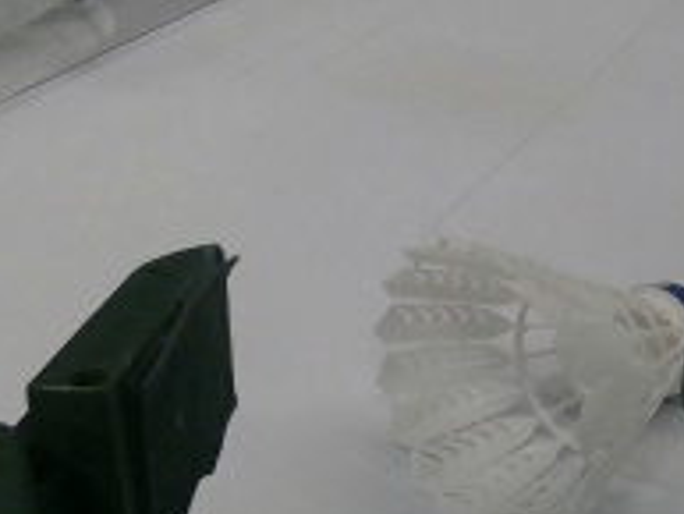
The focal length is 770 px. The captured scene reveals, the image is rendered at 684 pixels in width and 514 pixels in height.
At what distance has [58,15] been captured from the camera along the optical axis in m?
0.378

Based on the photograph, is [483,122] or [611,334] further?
[483,122]

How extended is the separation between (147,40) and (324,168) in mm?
177

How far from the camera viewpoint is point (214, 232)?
262 millimetres

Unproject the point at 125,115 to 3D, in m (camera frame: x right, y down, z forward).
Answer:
(-0.094, -0.062, 0.346)

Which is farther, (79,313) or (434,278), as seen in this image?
(79,313)

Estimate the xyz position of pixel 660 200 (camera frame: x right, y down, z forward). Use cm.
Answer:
(10.4, -1.8, 24.4)

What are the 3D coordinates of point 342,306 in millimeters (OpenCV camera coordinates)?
(0, 14, 222)

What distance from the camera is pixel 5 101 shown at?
0.370 meters

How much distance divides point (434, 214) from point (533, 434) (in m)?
0.098

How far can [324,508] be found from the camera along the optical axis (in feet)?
0.550

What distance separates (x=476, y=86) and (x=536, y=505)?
0.209 meters

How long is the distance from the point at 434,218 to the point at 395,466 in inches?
3.94

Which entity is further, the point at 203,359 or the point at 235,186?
the point at 235,186

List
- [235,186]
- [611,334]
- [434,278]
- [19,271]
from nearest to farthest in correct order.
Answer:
[611,334] → [434,278] → [19,271] → [235,186]

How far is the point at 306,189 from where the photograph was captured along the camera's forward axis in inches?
10.91

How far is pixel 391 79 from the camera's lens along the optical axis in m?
0.343

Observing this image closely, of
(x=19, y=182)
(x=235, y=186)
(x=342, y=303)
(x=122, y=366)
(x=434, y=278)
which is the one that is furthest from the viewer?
(x=19, y=182)

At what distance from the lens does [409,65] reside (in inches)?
13.86

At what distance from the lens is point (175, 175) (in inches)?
11.69

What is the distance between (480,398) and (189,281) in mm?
110

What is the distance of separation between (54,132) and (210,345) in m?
0.277

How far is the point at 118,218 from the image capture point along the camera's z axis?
0.910ft
